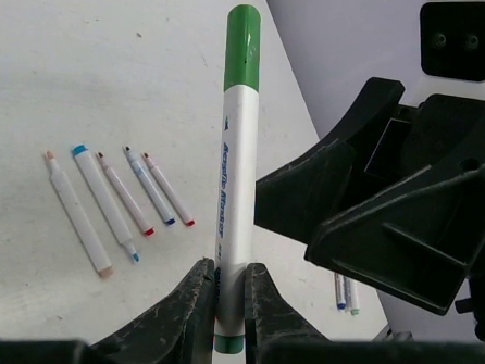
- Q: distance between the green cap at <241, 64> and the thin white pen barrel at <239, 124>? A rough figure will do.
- ~2 centimeters
